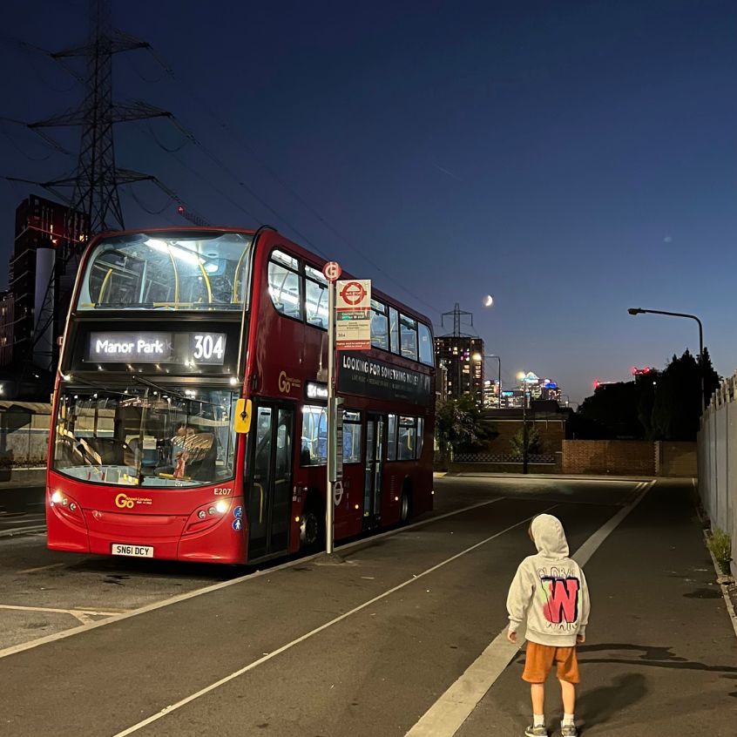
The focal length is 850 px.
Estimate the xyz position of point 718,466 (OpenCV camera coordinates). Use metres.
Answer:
(6.62, 1.85, 16.03)

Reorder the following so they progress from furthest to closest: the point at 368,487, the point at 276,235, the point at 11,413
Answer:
1. the point at 11,413
2. the point at 368,487
3. the point at 276,235

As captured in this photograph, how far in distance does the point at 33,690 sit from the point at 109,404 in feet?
18.1

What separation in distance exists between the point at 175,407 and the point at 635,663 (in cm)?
650

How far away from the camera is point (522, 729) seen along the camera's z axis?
5.62m

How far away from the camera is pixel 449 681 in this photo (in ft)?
22.2

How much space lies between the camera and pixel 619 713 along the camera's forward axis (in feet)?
19.5

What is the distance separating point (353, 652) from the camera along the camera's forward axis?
7590 mm

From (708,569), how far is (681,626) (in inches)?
189

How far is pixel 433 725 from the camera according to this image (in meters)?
5.69

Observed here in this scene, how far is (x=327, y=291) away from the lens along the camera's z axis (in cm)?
1438

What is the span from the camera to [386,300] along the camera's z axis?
1725cm

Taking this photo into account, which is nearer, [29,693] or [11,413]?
[29,693]

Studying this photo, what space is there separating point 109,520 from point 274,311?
359 cm

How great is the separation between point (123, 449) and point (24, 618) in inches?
115

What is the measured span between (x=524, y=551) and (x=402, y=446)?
410 centimetres

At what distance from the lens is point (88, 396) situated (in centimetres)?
1138

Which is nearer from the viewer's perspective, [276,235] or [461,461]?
[276,235]

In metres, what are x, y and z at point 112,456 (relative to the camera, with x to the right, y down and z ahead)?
(-3.39, 1.16, 11.23)

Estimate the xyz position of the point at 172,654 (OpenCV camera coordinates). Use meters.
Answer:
(-1.68, 2.46, 7.30)

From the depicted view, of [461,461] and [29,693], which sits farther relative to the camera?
[461,461]

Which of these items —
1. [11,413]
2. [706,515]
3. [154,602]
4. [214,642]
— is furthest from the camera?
[11,413]

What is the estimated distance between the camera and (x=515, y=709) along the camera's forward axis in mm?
6043
